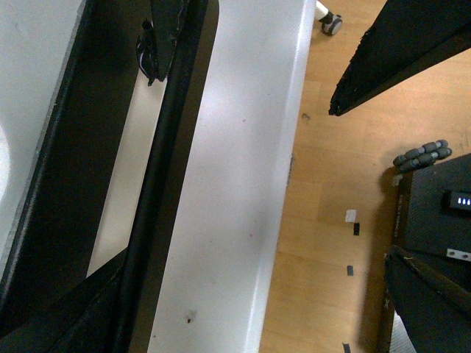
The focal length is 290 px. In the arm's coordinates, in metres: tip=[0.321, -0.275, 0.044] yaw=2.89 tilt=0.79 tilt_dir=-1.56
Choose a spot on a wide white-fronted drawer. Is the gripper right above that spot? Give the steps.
Wide white-fronted drawer: pixel (228, 191)
Spot straight below the gripper: (304, 249)
Offset right in the picture ≈ -0.048 m
Offset up in the picture ≈ 0.045 m
Picture right, in the arm's axes = (cos(yaw), sin(yaw)) = (cos(2.89), sin(2.89)) = (-0.969, 0.249)
Picture up, in the arm's axes = (-sin(yaw), cos(yaw)) = (-0.249, -0.969)
Move = offset right · picture right + offset up · picture up = -0.048 · (-0.969, 0.249) + 0.045 · (-0.249, -0.969) = (0.035, -0.056) m
Goal = tip + move = (0.321, -0.275) + (0.035, -0.056) = (0.356, -0.331) m
Length of the move = √(0.035² + (-0.056)²) = 0.066 m
Lined up (within 0.02 m)? 0.066 ≥ 0.02, so no
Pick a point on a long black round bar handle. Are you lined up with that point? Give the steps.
Long black round bar handle: pixel (147, 220)
Spot straight below the gripper: (304, 249)
Offset right in the picture ≈ -0.025 m
Offset up in the picture ≈ 0.004 m
Picture right, in the arm's axes = (cos(yaw), sin(yaw)) = (cos(2.89), sin(2.89)) = (-0.969, 0.249)
Picture up, in the arm's axes = (-sin(yaw), cos(yaw)) = (-0.249, -0.969)
Move = offset right · picture right + offset up · picture up = -0.025 · (-0.969, 0.249) + 0.004 · (-0.249, -0.969) = (0.023, -0.010) m
Goal = tip + move = (0.321, -0.275) + (0.023, -0.010) = (0.344, -0.285) m
Length of the move = √(0.023² + (-0.010)²) = 0.025 m
Lined up (within 0.02 m)? 0.025 ≥ 0.02, so no
